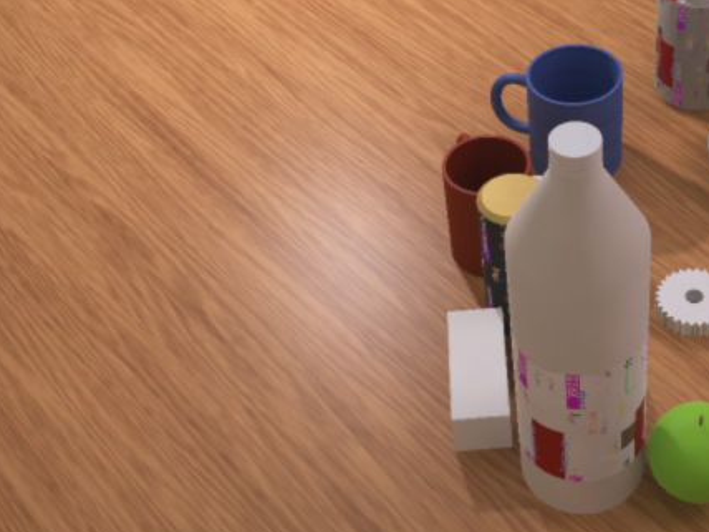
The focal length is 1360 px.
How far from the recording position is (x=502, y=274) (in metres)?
1.006

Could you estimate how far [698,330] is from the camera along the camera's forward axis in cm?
103.0

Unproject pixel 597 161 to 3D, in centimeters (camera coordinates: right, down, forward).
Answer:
(13.5, -5.8, 74.8)

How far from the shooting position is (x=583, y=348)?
2.669ft

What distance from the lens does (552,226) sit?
2.526ft

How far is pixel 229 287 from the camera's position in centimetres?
114.0

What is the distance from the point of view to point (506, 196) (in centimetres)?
97.9

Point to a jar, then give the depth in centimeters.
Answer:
(701, 24), 113.7 centimeters

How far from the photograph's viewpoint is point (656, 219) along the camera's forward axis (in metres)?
1.128

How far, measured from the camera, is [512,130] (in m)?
1.198

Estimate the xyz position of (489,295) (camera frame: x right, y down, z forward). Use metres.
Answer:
(0.104, 0.023, 1.040)
